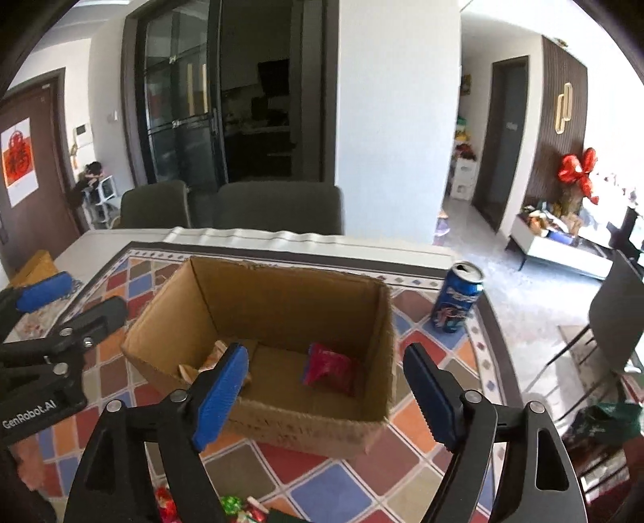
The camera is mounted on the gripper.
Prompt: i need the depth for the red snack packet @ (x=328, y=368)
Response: In this image, the depth of the red snack packet @ (x=328, y=368) is roughly 273 millimeters.

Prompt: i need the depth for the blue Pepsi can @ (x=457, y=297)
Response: In this image, the depth of the blue Pepsi can @ (x=457, y=297) is roughly 318 millimeters.

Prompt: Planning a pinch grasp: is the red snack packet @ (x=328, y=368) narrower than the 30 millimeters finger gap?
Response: no

